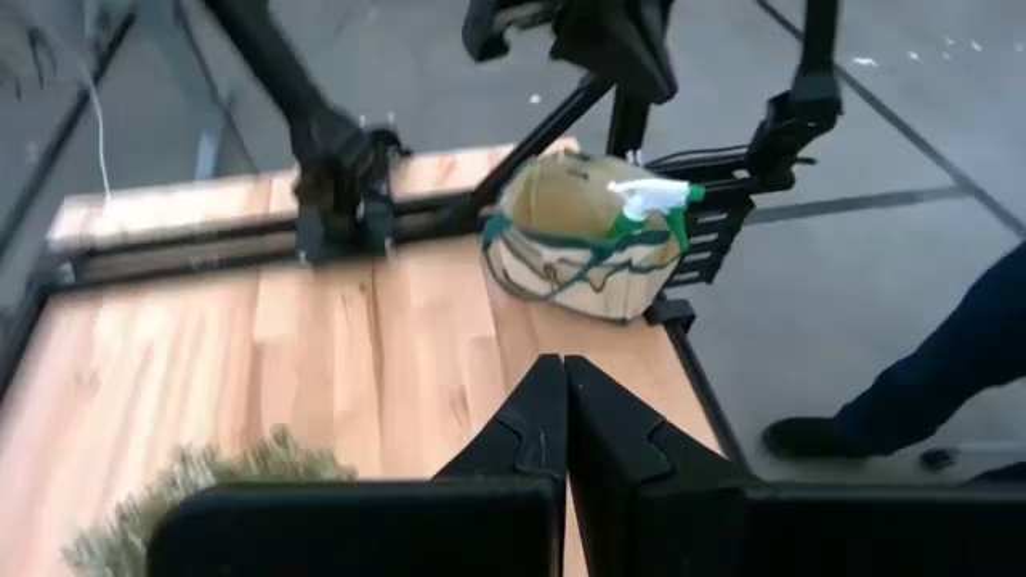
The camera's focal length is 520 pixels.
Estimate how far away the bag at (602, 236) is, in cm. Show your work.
Real size ≈ 19.6 cm
Edge pixels: (498, 211), (680, 255)
Size in pixels = √((680 − 498)² + (255 − 211)²) = 187 px
Distance = focal length × real size ÷ size in pixels = 520 × 19.6 ÷ 187 = 54.5 cm
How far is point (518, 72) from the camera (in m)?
2.643
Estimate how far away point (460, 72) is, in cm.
263.7
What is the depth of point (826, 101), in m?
0.643
